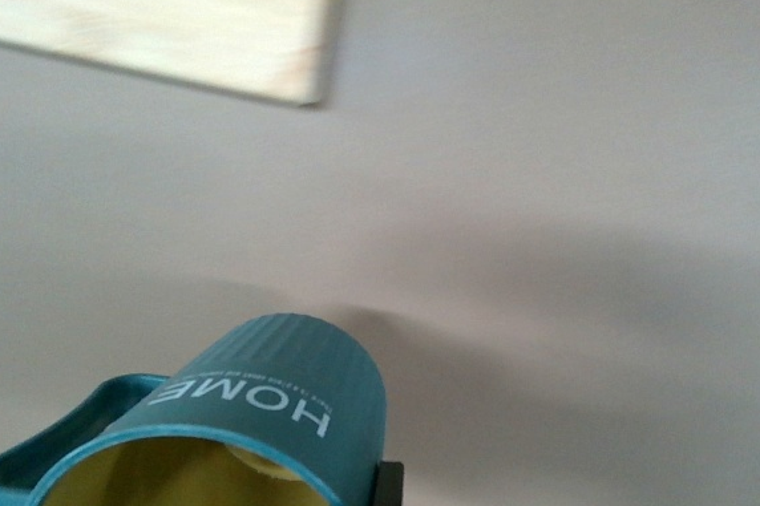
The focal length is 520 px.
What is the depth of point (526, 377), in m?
0.256
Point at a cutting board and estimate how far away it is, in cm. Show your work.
Location: (242, 39)
Opposite edges: (9, 45), (330, 45)
Span in pixels = 330 − 9 = 321 px
Actual span ≈ 14.6 cm
Distance = focal length × actual span / span in pixels = 520 × 14.6 / 321 = 23.7 cm
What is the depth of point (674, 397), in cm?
25.1
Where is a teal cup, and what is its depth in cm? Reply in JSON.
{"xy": [261, 436], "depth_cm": 10.9}
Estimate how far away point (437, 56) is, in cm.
21.8
